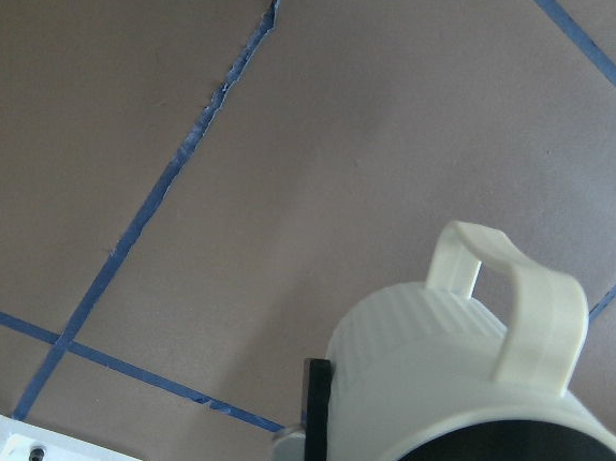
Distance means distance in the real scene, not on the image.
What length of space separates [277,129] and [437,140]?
0.392ft

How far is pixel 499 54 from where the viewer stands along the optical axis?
355 mm

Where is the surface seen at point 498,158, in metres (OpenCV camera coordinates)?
(0.146, -0.056, 0.387)

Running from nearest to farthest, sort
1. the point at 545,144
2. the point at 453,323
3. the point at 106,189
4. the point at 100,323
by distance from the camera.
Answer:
the point at 453,323, the point at 106,189, the point at 100,323, the point at 545,144

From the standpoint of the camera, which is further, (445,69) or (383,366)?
(445,69)

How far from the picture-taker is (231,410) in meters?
0.421

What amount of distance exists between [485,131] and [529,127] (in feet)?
0.119

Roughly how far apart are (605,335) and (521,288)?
416mm

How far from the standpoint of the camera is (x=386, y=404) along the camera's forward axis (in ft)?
0.464

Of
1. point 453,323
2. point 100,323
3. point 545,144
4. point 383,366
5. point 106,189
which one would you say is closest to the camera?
point 383,366

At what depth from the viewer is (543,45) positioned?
36.0cm

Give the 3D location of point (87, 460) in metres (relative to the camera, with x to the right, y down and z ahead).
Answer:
(-0.178, 0.186, 0.396)

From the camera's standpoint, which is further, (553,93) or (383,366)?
(553,93)

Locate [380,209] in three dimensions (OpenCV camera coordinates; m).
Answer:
(0.055, -0.016, 0.382)

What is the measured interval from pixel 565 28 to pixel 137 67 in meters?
0.295

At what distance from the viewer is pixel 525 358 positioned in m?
0.143

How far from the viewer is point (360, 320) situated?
198 mm

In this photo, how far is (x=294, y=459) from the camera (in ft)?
0.542

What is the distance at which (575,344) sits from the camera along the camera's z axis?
0.142 meters

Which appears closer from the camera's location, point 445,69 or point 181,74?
point 181,74

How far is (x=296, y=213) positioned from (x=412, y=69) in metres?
0.129

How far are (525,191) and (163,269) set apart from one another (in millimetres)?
288

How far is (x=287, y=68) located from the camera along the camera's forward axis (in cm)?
32.7
